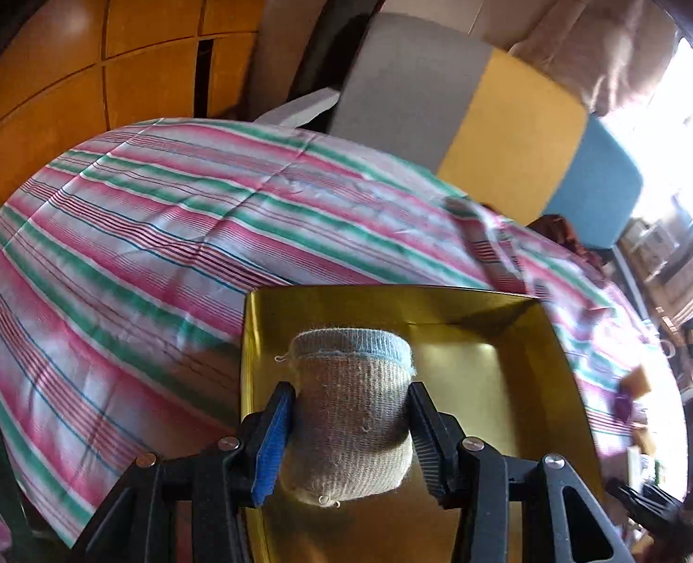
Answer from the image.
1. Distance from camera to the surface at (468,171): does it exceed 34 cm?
yes
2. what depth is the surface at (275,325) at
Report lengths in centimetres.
20.5 cm
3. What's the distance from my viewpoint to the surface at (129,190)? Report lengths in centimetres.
28.7 cm
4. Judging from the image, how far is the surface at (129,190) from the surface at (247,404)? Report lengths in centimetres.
33.6 cm
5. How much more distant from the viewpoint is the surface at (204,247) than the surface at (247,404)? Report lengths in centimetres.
11.4 cm
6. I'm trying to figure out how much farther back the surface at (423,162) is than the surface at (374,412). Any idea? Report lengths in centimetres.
73.3 cm
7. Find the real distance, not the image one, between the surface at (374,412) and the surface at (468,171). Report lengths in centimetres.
89.1 cm
